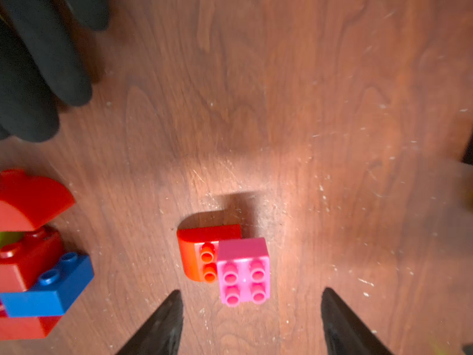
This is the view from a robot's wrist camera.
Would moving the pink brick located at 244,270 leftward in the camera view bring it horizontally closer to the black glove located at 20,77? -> Yes
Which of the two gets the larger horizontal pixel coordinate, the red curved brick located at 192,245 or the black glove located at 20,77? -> The red curved brick
